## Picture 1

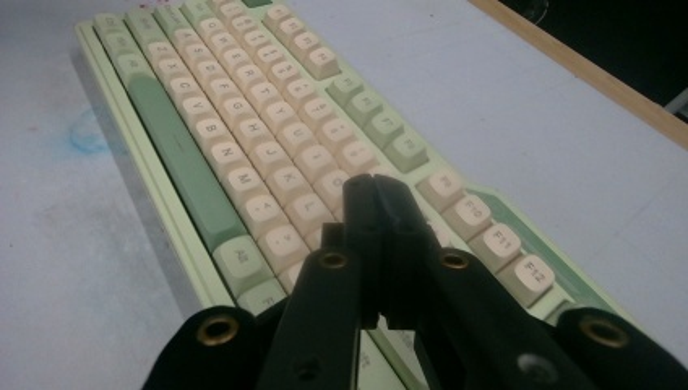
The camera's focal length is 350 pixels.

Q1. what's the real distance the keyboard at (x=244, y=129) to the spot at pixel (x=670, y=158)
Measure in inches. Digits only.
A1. 13.5

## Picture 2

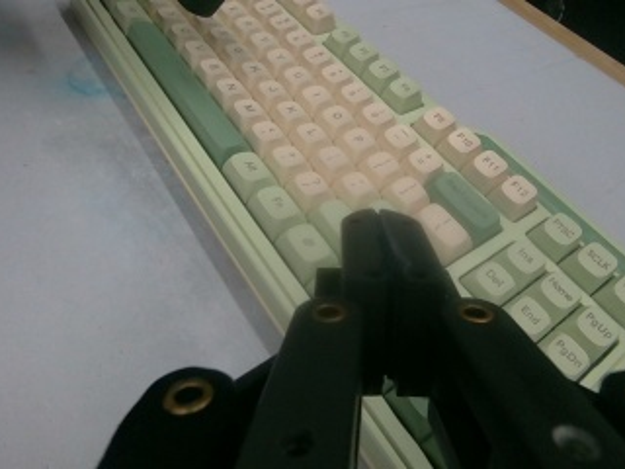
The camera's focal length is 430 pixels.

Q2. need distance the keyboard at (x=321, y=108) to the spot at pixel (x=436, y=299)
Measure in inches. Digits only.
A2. 6.6

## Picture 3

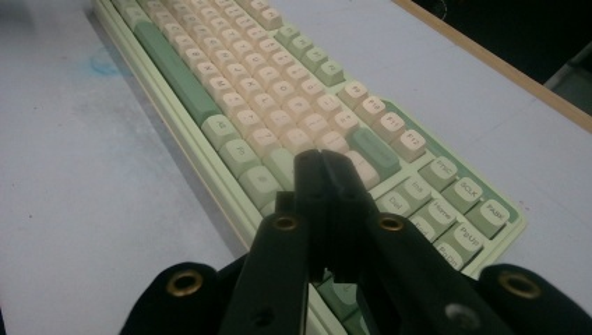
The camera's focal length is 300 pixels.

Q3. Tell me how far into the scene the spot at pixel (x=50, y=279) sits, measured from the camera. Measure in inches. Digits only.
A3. 5.7

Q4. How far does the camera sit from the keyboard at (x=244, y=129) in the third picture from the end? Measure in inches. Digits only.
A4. 7.3

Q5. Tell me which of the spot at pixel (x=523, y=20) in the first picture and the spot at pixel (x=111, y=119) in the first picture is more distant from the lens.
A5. spot at pixel (x=523, y=20) in the first picture

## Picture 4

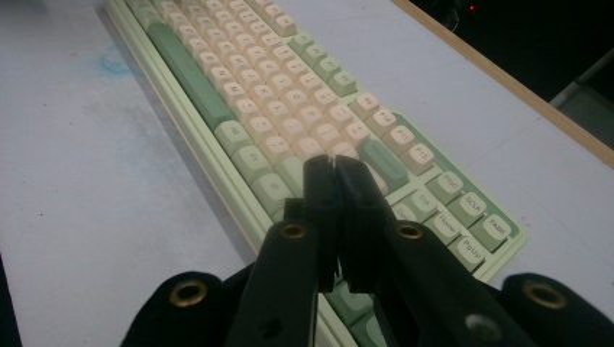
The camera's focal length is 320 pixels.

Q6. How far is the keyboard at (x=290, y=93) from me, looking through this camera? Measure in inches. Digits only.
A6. 9.1

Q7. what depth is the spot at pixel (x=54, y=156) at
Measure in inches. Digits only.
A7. 7.4

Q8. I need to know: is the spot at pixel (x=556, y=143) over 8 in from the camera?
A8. Yes.

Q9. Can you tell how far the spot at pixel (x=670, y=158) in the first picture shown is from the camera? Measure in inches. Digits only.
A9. 11.5

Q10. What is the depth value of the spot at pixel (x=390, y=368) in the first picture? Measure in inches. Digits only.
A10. 5.1

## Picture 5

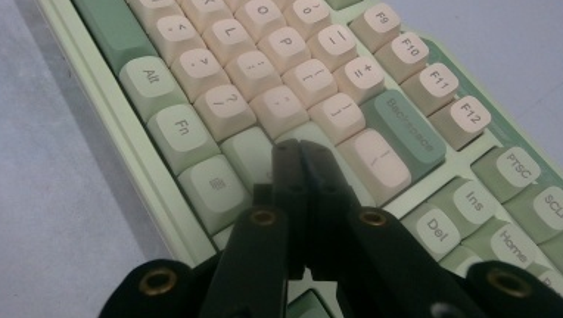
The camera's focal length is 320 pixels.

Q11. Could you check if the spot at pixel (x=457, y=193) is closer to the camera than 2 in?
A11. No.

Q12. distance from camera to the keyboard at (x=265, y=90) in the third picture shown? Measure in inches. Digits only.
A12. 8.8

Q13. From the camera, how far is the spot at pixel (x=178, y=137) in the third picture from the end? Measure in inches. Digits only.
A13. 7.8

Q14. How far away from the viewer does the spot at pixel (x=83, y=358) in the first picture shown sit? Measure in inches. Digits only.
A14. 5.4

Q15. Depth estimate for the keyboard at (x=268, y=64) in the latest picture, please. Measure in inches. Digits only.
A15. 5.0

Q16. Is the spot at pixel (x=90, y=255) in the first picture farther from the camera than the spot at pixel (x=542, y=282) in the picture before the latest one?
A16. Yes.

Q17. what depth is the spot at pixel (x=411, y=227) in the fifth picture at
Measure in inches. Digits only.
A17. 4.4

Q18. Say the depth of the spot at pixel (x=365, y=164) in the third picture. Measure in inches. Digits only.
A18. 7.4

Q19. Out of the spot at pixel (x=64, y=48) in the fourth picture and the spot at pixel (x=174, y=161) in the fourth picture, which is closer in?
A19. spot at pixel (x=174, y=161) in the fourth picture

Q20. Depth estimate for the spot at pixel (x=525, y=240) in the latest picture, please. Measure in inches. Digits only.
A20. 4.5

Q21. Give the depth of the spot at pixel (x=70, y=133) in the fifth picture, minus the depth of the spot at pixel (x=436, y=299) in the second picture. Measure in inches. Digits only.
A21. 1.9

